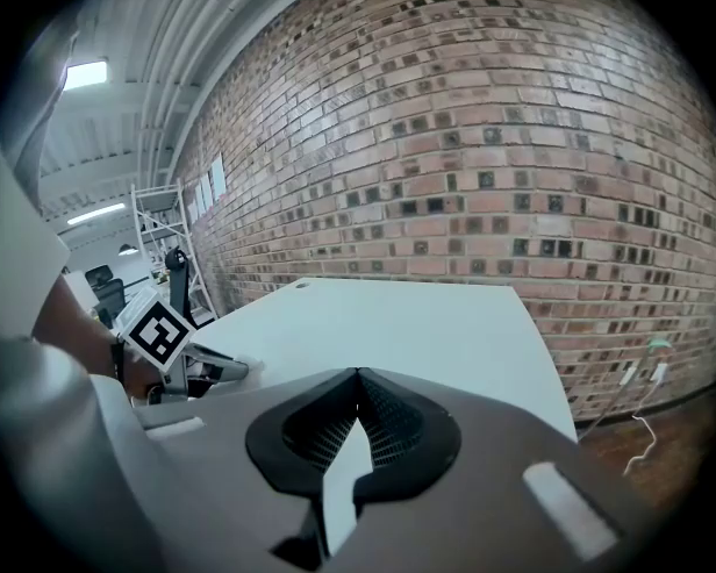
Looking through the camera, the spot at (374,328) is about 13.7 inches away.
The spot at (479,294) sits 15.8 inches from the camera.
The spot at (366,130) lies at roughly 17.5 inches from the camera.
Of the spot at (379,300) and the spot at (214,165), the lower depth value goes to the spot at (379,300).
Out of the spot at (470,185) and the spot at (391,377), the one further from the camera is the spot at (470,185).
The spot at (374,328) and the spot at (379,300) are 5.1 inches apart.
